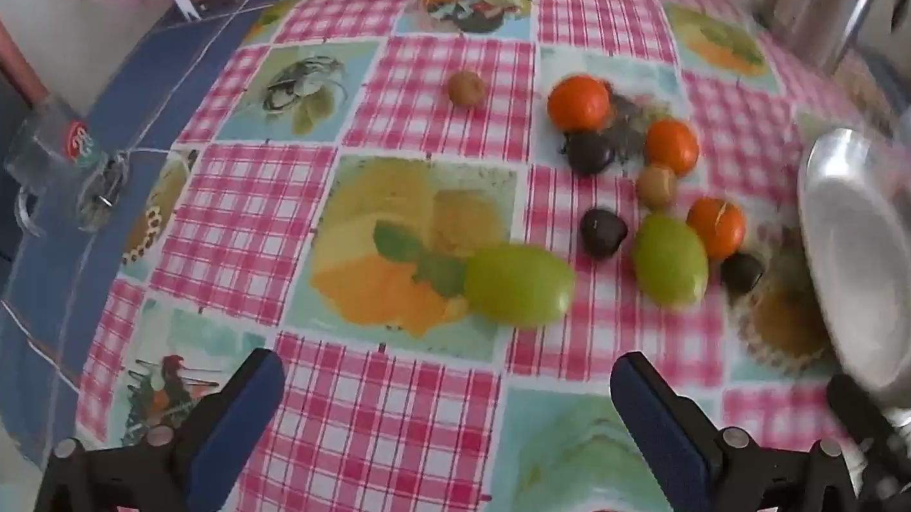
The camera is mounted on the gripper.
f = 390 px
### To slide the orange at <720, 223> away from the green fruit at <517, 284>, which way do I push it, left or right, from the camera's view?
right

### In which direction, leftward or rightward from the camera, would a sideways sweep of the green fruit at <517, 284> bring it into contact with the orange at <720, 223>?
rightward

